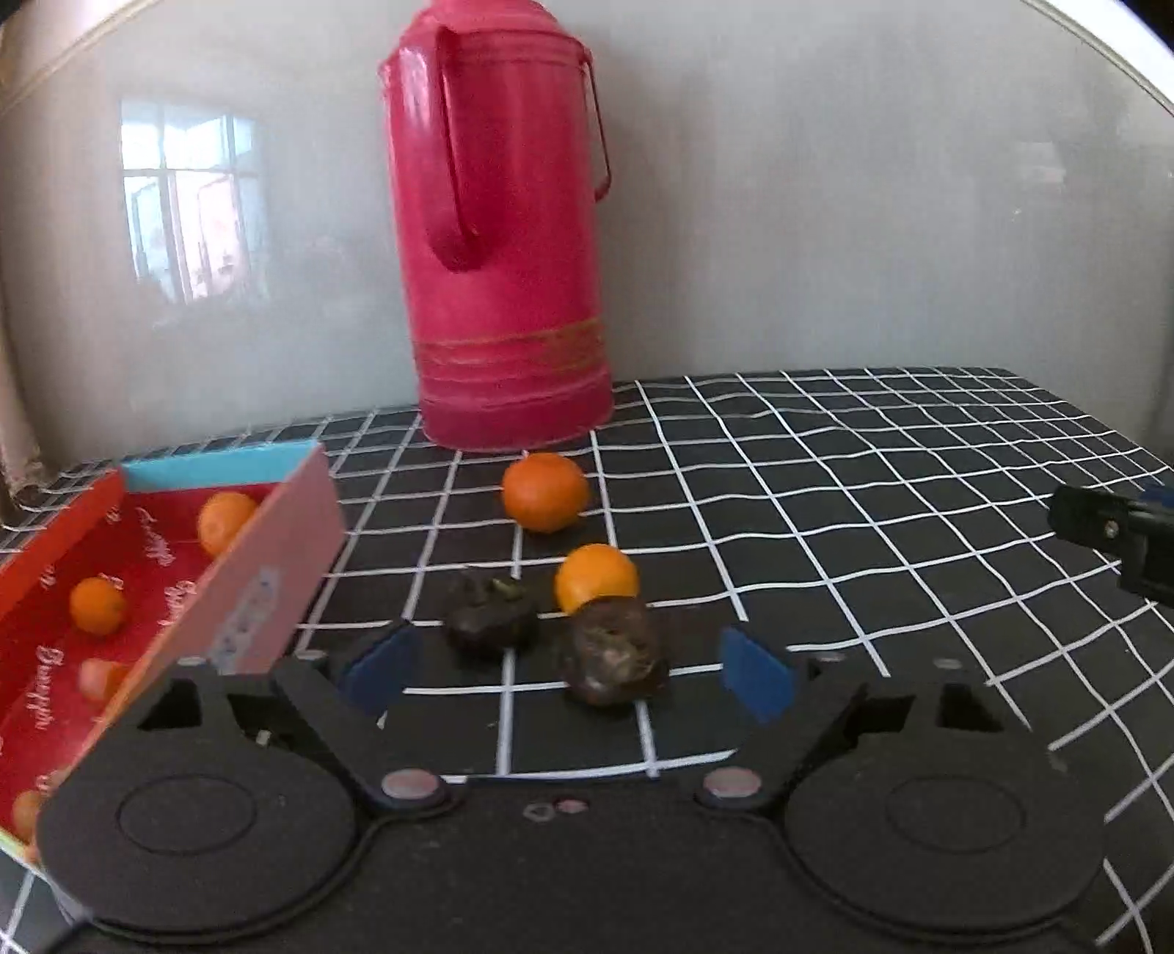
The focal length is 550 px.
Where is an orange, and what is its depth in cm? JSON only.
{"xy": [544, 488], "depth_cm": 26.0}
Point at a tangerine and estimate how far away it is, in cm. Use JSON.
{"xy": [226, 511], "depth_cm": 24.8}
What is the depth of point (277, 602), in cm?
20.5
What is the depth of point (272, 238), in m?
0.419
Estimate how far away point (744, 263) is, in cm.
45.7
